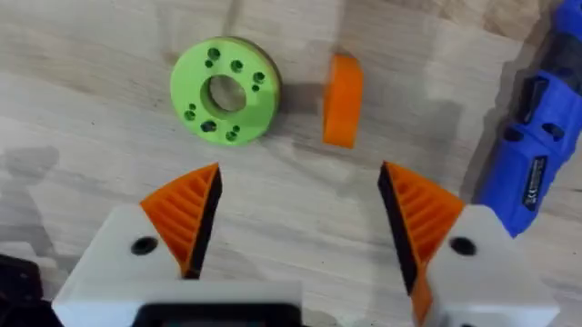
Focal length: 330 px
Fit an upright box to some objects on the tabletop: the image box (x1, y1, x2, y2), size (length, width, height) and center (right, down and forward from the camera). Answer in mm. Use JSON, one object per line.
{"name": "orange plastic block", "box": [323, 54, 363, 148], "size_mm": [42, 23, 88], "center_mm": [36, -51, 236]}
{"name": "green plastic disc", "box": [171, 37, 280, 145], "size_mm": [88, 85, 21], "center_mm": [-52, -61, 276]}

